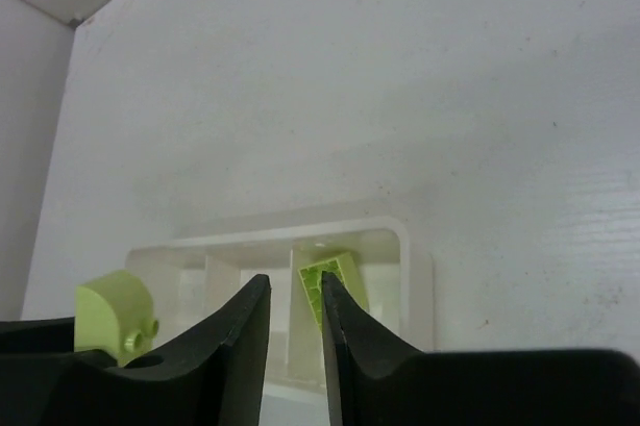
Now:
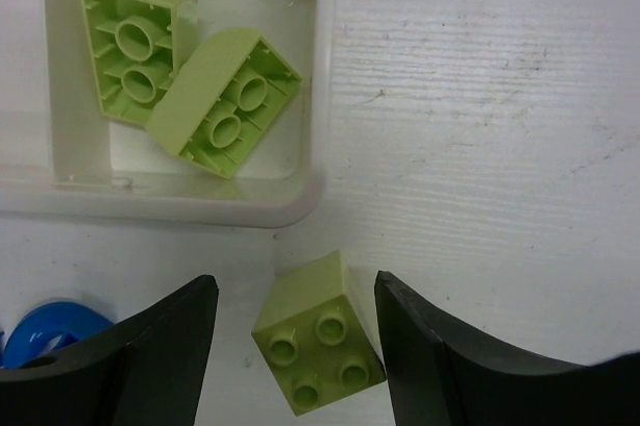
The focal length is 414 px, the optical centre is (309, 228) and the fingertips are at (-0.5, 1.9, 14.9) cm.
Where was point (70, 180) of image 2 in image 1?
[294, 377]
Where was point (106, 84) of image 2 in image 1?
[317, 316]
